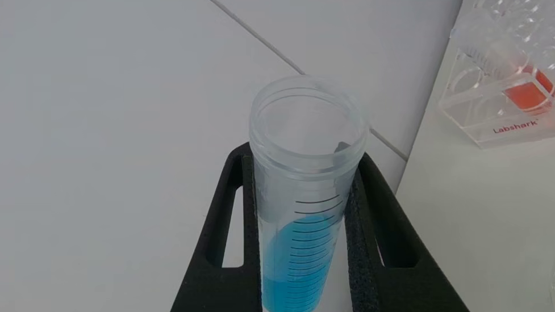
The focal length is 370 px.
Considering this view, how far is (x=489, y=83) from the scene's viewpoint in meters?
0.316

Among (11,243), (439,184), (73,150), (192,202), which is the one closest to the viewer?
(11,243)

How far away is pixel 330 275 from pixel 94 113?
0.290 m

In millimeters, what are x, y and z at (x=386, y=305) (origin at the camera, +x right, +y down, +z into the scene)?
(20, 28, 69)

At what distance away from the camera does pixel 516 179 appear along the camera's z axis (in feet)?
1.132

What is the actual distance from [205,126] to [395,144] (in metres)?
0.251

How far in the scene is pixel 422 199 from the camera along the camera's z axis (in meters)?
0.420

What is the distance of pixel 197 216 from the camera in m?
0.336

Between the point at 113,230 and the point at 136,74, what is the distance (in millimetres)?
143

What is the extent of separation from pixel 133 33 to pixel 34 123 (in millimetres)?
120

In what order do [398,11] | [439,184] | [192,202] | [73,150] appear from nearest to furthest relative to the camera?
[73,150], [192,202], [439,184], [398,11]

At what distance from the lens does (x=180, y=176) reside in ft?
1.099

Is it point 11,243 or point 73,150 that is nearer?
point 11,243

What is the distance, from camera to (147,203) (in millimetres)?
316

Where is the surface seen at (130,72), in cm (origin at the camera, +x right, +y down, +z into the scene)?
(-13.5, -7.7, 33.5)

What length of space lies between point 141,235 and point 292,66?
0.792 feet

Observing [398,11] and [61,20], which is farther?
[398,11]

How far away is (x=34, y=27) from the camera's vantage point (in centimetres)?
30.8

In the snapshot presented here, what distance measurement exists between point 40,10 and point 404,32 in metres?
0.432

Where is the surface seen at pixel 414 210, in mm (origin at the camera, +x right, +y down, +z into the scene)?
(157, 62, 422)

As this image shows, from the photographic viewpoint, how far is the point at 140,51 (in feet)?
1.125

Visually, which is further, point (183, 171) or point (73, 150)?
point (183, 171)

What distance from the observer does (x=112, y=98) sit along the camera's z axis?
0.323m
